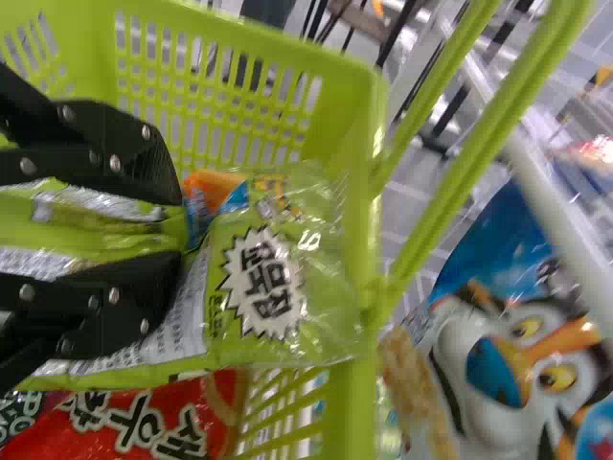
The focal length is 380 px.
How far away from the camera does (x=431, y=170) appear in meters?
2.248

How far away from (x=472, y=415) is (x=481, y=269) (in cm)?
11.9

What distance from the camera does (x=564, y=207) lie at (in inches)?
5.32

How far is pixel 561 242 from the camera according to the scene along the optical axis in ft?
0.422

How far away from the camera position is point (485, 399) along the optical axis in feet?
0.928

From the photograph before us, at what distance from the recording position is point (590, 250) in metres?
0.120

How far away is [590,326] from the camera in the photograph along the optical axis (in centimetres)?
25.4

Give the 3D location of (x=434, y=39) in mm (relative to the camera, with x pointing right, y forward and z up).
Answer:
(99, 300, 151)

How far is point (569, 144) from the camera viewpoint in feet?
1.022

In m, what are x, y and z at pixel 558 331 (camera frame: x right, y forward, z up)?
(0.177, 0.266, -0.074)

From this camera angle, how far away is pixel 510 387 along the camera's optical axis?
0.898 feet

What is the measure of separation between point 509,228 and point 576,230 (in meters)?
0.206

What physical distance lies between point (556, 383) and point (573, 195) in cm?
13.5

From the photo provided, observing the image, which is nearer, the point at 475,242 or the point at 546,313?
the point at 546,313

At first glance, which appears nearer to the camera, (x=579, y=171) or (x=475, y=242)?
(x=579, y=171)

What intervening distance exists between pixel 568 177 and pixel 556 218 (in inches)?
7.63
